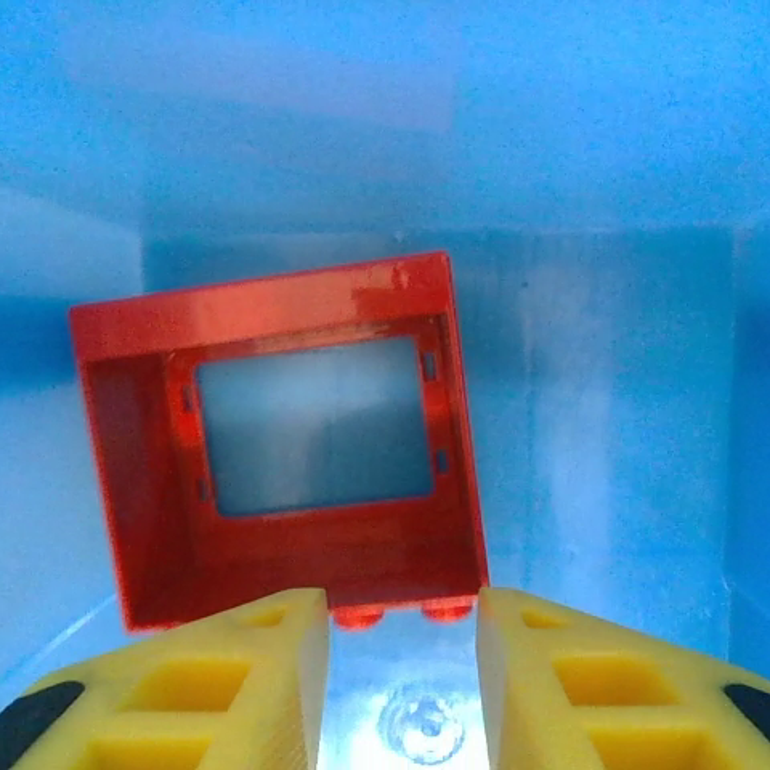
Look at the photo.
Q1. How far to the left or right of where the gripper is pointing is the red open square frame lego located at (137, 482), in cm? Use a full sentence.
A1. Measured left/right from the fingertips, the red open square frame lego located at (137, 482) sits 4.9 cm left.

Q2. What's the approach-axis offset to the red open square frame lego located at (137, 482) from the fingertips, in cm? Use a full sentence.
A2. The approach-axis offset between the TCP and the red open square frame lego located at (137, 482) is 2.9 cm.

Q3. Tell me the up/down offset of the red open square frame lego located at (137, 482) relative to the end effector's line of sight in the wrist image. Report lengths in cm. Use a full sentence.
A3. Looking through the wrist camera, the vertical separation between the gripper's forward line and the red open square frame lego located at (137, 482) is 0.5 cm up.

